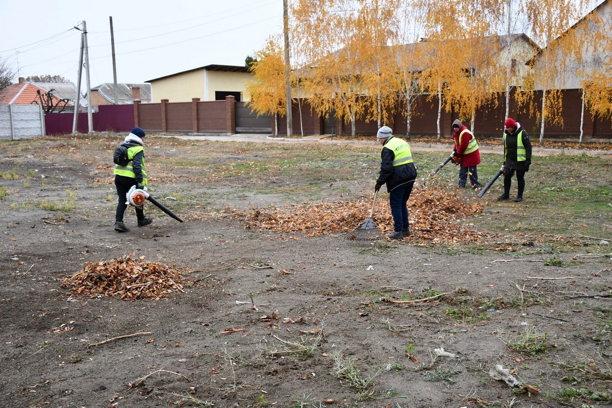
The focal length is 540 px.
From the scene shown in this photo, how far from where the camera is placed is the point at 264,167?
18.6 metres

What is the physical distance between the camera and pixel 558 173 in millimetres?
14516

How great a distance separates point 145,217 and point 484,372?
741 centimetres

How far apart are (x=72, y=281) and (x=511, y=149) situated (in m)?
8.67

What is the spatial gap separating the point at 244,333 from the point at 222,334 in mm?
204

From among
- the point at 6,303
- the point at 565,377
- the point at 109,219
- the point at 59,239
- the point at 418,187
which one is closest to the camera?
the point at 565,377

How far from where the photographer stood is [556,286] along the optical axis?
19.1 ft

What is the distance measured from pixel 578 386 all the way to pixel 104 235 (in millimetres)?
7394

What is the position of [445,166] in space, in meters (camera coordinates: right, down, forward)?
(4.36, -1.19, 16.84)

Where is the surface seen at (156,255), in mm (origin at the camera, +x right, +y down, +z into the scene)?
(-2199, 753, 7918)

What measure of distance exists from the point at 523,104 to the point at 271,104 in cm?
1475

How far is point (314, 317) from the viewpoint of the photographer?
17.5 ft

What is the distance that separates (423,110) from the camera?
29609 mm

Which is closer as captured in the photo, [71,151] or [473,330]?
[473,330]

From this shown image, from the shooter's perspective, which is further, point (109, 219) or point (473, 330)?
point (109, 219)

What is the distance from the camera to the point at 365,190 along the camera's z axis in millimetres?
13109

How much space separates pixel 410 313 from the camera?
5.32m

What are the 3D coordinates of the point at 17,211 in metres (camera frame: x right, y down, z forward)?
(-5.53, 0.15, 10.33)

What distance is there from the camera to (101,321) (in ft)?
17.6

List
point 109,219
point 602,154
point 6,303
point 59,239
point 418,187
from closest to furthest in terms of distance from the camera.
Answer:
point 6,303, point 59,239, point 109,219, point 418,187, point 602,154

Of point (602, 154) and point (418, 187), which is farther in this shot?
point (602, 154)

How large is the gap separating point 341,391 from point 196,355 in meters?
1.34

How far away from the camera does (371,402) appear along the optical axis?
3742 mm
